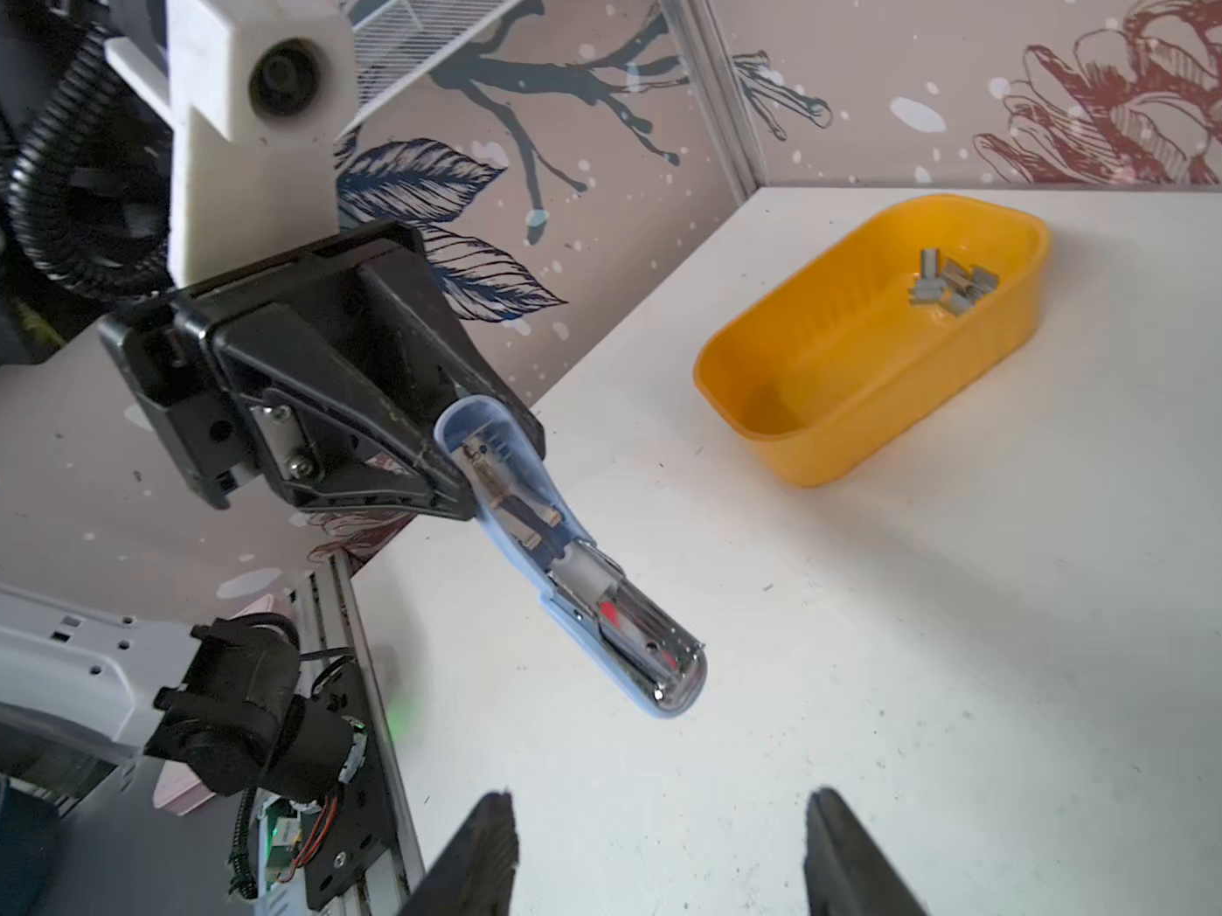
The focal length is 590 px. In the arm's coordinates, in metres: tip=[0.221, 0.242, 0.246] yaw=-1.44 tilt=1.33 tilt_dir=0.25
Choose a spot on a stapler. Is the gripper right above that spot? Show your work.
Stapler: pixel (577, 582)
Going straight down, the gripper lands: below the picture
Error right in the picture ≈ -0.042 m
Error up in the picture ≈ 0.081 m
Picture right, in the arm's axes = (cos(yaw), sin(yaw)) = (cos(-1.44), sin(-1.44)) = (0.130, -0.991)
Picture up, in the arm's axes = (-sin(yaw), cos(yaw)) = (0.991, 0.130)
Move = error right × picture right + error up × picture up = -0.042 × (0.130, -0.991) + 0.081 × (0.991, 0.130) = (0.075, 0.052) m
Target = tip + move = (0.221, 0.242) + (0.075, 0.052) = (0.296, 0.294) m
Distance to move = √(0.075² + 0.052²) = 0.091 m
Lined up (within 0.02 m)? 0.091 ≥ 0.02, so no
